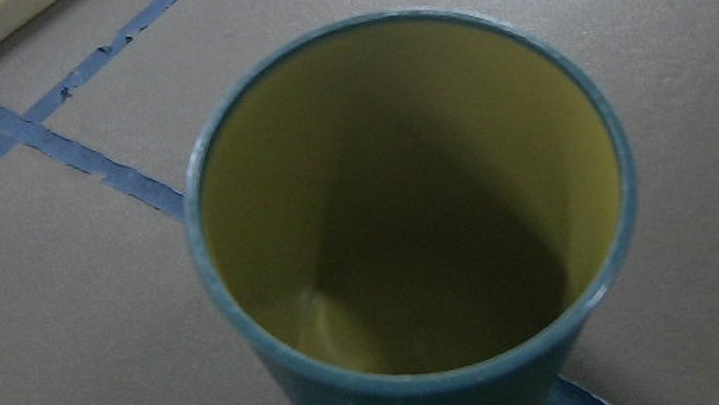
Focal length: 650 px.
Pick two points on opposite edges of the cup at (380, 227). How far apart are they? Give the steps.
Physical size ≈ 7.8 cm
Opposite edges: (187, 227), (631, 227)
Apparent size = 631 - 187 = 444 px
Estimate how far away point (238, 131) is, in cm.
13.7
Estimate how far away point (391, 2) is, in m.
0.30
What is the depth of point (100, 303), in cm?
20.7
